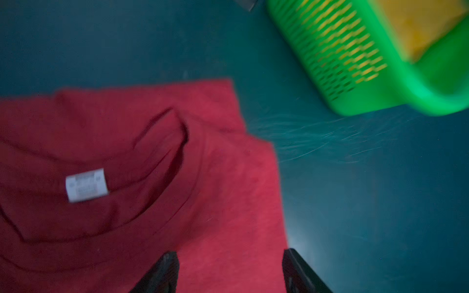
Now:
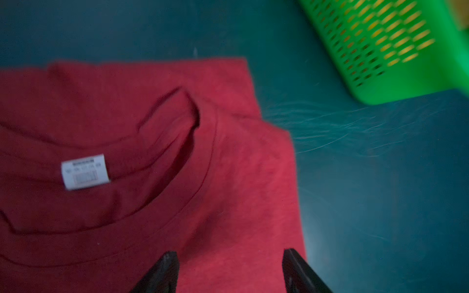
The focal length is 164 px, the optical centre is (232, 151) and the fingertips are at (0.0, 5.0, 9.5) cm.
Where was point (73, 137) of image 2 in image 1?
[75, 154]
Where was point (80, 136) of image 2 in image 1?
[82, 153]
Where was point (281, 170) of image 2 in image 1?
[265, 178]
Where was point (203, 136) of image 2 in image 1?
[192, 150]
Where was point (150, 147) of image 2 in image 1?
[144, 161]
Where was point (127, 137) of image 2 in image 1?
[124, 153]
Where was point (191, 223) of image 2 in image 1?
[182, 228]
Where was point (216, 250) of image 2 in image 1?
[205, 253]
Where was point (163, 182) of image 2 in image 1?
[156, 193]
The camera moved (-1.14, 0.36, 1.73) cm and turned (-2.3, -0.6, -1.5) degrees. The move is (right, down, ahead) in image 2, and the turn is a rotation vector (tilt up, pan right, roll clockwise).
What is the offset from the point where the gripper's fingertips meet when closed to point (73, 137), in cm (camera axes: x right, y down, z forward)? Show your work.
Same point in image 1: (75, 154)
Lens distortion: small
Corrected for the turn = (75, 154) rotated by (2.3, 0.6, 1.5) degrees = (78, 143)
Parallax in y = 143 - 137 = 6 px, too small to triangulate
Estimated depth ~ 12.1 cm
Right of the camera = (x - centre x) * depth / focal length = (73 - 232) * 12.1 / 164 = -11.7 cm
Down from the camera = (y - centre y) * depth / focal length = (137 - 151) * 12.1 / 164 = -1.0 cm
Offset = (right, down, depth) - fingertips = (-11.7, -1.0, 12.1) - (0.0, 5.0, 9.5) = (-11.7, -6.0, 2.6) cm
Between the fingers? no
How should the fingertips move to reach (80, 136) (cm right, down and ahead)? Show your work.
Same point in image 1: (82, 153)
Lens distortion: small
Corrected for the turn = (82, 153) rotated by (2.3, 0.6, 1.5) degrees = (85, 143)
Parallax in y = 143 - 136 = 7 px, too small to triangulate
Estimated depth ~ 12.3 cm
Right of the camera = (x - centre x) * depth / focal length = (80 - 232) * 12.3 / 164 = -11.4 cm
Down from the camera = (y - centre y) * depth / focal length = (136 - 151) * 12.3 / 164 = -1.1 cm
Offset = (right, down, depth) - fingertips = (-11.4, -1.1, 12.3) - (0.0, 5.0, 9.5) = (-11.4, -6.1, 2.8) cm
Between the fingers? no
